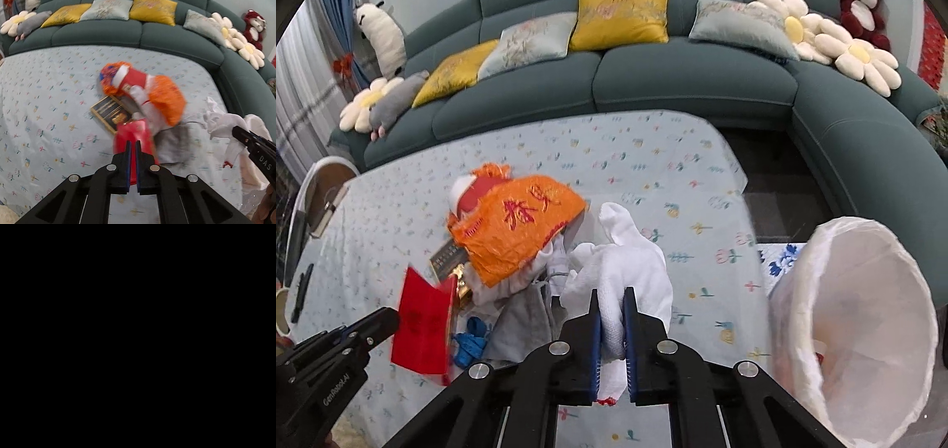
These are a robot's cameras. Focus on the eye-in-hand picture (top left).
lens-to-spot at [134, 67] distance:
0.349 meters
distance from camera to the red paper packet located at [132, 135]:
0.142 meters
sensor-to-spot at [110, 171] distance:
0.073 meters
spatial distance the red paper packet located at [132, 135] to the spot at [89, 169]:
0.108 meters
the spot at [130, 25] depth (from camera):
0.731 meters
